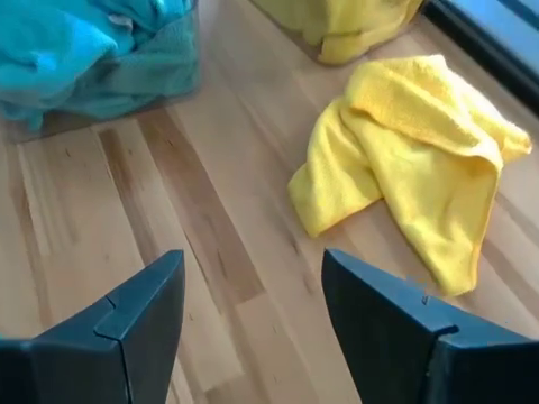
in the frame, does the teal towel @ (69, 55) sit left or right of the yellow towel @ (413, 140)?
left
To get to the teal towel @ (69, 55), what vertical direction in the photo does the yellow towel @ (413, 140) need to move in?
up
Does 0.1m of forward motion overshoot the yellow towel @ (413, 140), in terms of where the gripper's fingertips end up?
no
